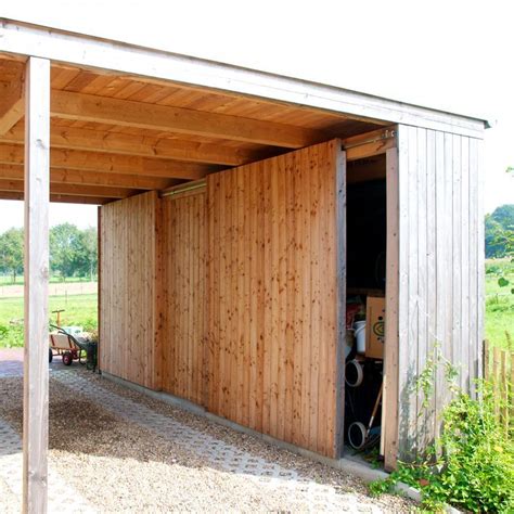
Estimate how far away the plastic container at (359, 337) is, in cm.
492.2
